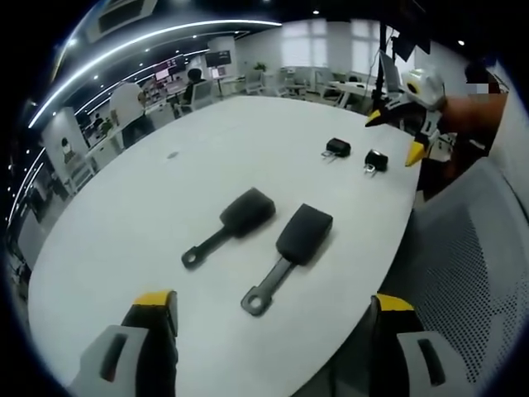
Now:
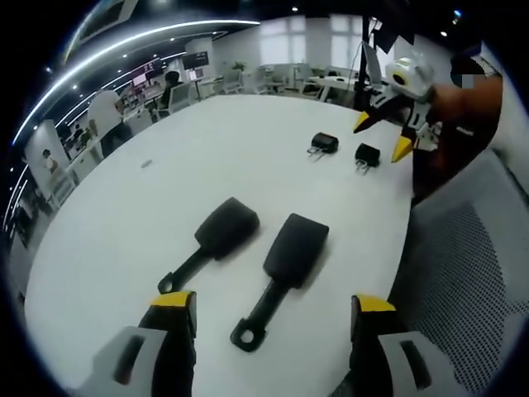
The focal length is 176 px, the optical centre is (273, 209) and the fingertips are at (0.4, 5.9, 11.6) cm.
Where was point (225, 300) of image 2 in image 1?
[240, 271]
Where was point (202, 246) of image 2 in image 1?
[225, 225]
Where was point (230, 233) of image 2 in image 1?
[250, 216]
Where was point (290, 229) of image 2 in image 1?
[300, 217]
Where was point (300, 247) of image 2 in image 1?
[307, 232]
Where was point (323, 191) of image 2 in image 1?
[332, 189]
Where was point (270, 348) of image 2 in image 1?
[276, 315]
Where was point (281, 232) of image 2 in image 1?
[292, 219]
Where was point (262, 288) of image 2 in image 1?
[273, 263]
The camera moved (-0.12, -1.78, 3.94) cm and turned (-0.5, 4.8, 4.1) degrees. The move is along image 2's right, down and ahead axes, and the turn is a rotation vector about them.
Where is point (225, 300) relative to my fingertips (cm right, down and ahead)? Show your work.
Same point in image 1: (240, 271)
Lens distortion: too large to triangulate
Depth by eye ≈ 16.3 cm
Right of the camera ≈ -5.0 cm
Down from the camera ≈ 9.6 cm
From the fingertips = (right, down, depth) − fingertips = (-5.0, 9.6, 16.3) − (0.4, 5.9, 11.6) = (-5.4, 3.7, 4.7) cm
Between the fingers? no
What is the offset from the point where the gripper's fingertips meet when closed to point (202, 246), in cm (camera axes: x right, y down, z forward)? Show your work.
Same point in image 1: (225, 225)
Lens distortion: too large to triangulate
Depth by eye ≈ 19.1 cm
Right of the camera ≈ -8.3 cm
Down from the camera ≈ 4.2 cm
From the fingertips = (right, down, depth) − fingertips = (-8.3, 4.2, 19.1) − (0.4, 5.9, 11.6) = (-8.7, -1.7, 7.5) cm
Between the fingers? no
